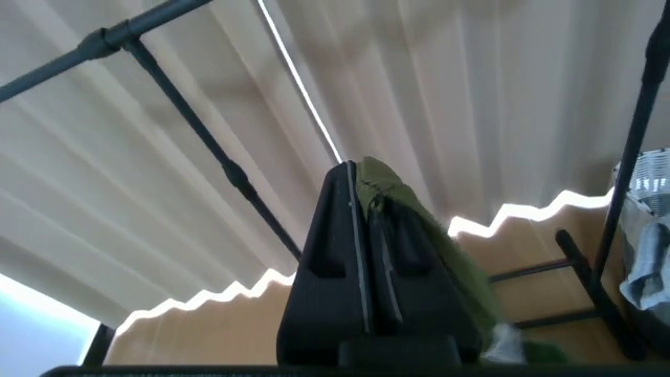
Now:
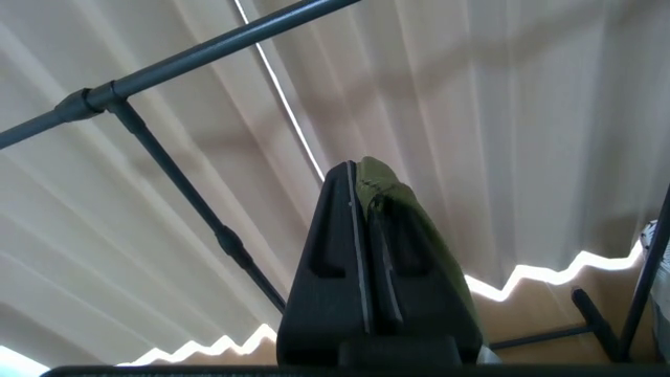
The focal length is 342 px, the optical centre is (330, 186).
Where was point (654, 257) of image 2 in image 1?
[620, 185]
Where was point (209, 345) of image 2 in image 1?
[221, 291]
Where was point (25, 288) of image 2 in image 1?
[50, 236]
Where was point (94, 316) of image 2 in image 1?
[113, 263]
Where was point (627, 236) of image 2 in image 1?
[605, 178]
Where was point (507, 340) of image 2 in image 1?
[494, 275]
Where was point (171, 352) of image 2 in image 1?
[184, 301]
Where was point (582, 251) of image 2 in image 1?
[563, 191]
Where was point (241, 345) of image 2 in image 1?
[250, 288]
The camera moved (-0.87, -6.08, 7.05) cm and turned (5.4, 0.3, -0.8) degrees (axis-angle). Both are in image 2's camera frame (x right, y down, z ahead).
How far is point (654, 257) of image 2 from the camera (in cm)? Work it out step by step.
Same point in image 1: (620, 185)
Lens distortion: too large to triangulate
Depth ≈ 63.6 cm
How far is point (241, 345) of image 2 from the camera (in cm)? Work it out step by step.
Same point in image 1: (250, 288)
Lens distortion: small
With the camera's turn undone = (250, 288) rotated by (-5.4, -0.3, 0.8) degrees = (244, 323)
Disparity in y = 323 − 345 = -22 px
Pixels from centre = 323 − 186 = 137 px
Depth = (focal length × move down − pixels from centre × move ahead) / disparity = (342 × (-6.08) − 137 × 7.05) / (-22) = (-2079.36 − 965.85) / (-22) = -3045.21 / (-22) = 138.4 cm
